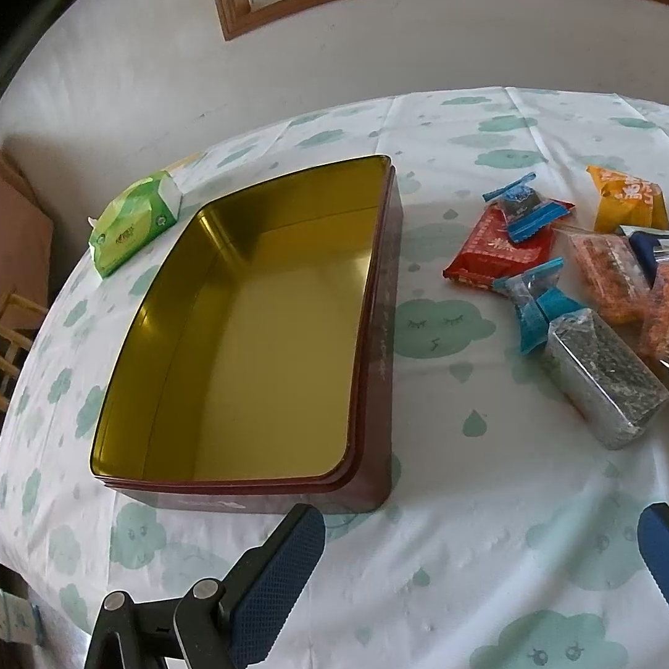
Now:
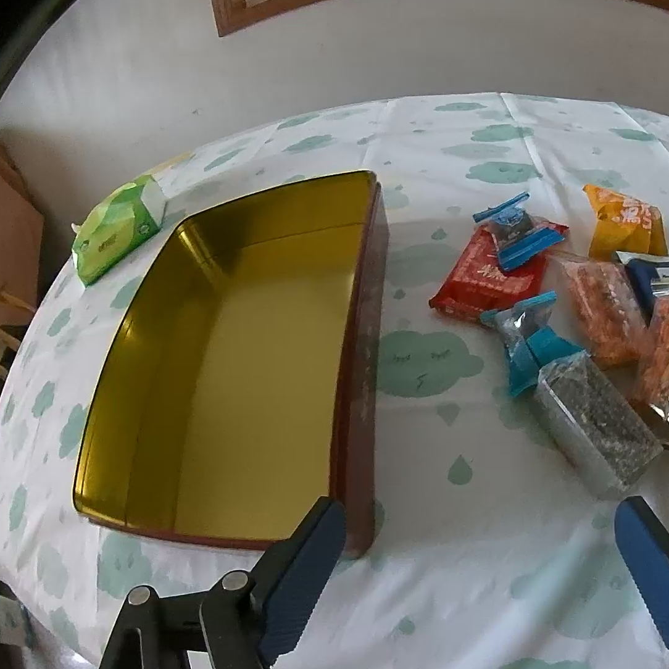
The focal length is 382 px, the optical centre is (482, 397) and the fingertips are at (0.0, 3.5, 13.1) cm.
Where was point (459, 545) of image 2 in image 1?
[473, 495]
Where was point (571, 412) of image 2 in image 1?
[580, 360]
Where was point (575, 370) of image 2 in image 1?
[583, 323]
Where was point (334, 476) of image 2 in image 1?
[353, 434]
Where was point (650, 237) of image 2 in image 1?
[652, 212]
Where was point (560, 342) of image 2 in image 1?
[567, 301]
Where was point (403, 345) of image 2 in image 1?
[419, 312]
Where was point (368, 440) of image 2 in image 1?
[385, 400]
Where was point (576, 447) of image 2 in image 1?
[586, 397]
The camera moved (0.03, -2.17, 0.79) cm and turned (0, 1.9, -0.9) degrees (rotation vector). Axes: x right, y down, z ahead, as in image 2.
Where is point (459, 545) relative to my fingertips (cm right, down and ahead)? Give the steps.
Same point in image 1: (473, 495)
Lens distortion: too large to triangulate
Depth by eye: about 16.2 cm
Right of the camera: about -1.0 cm
Down from the camera: about 6.6 cm
Offset = (right, down, depth) - fingertips = (-1.0, 6.6, 16.2) - (0.0, 3.5, 13.1) = (-1.0, 3.1, 3.1) cm
Between the fingers? no
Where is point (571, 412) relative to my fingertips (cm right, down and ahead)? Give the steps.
Same point in image 1: (580, 360)
Lens distortion: small
With the camera's turn undone = (580, 360) rotated by (0, -1.9, 0.9) degrees = (567, 362)
Parallax in y = 362 - 412 = -50 px
Pixels from centre = 362 - 397 = -35 px
Depth = (focal length * move down - pixels from centre * move ahead) / parallax = (382 * (-2.17) - (-35) * 0.79) / (-50) = (-828.94 - (-27.65)) / (-50) = -801.29 / (-50) = 16.0 cm
Right of the camera = (x - centre x) * depth / focal length = (571 - 482) * 16.0 / 382 = 3.7 cm
Down from the camera = (y - centre y) * depth / focal length = (412 - 397) * 16.0 / 382 = 0.6 cm
Offset = (right, down, depth) - fingertips = (3.7, 0.6, 16.0) - (0.0, 3.5, 13.1) = (3.7, -2.9, 2.9) cm
Between the fingers? no
